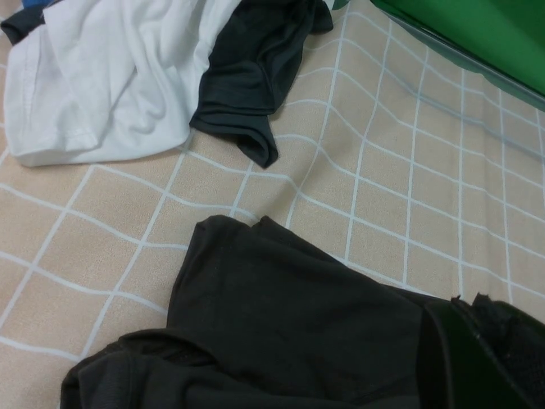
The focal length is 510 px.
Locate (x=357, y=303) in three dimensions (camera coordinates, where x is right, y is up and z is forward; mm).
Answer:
(54, -63, 325)

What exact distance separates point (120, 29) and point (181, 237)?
0.472 ft

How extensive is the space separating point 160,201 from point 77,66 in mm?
102

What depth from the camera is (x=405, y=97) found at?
0.47 metres

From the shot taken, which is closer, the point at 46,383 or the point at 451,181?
the point at 46,383

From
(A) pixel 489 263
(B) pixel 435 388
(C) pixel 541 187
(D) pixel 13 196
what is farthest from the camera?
(C) pixel 541 187

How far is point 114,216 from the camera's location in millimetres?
311

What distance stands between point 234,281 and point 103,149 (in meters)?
0.12

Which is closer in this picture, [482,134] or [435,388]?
[435,388]

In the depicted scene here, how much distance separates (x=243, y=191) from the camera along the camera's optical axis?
1.145 ft

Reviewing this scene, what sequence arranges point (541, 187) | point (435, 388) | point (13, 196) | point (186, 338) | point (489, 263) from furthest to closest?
point (541, 187) > point (489, 263) > point (13, 196) > point (186, 338) > point (435, 388)

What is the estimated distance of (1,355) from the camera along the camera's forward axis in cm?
25.4

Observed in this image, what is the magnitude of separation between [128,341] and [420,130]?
317 millimetres

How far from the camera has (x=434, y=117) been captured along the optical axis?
0.47 m

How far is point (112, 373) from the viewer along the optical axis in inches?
9.10

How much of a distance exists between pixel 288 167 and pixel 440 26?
0.28 m

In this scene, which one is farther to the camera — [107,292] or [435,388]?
[107,292]

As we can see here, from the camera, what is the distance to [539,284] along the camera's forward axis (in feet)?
1.39

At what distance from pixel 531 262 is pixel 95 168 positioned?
1.160 ft

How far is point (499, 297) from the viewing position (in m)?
0.40

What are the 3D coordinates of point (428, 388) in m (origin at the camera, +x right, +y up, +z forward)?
(0.032, -0.037, 0.104)

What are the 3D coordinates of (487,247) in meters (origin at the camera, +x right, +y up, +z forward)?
(0.176, -0.035, 0.422)

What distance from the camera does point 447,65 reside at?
51.7 cm
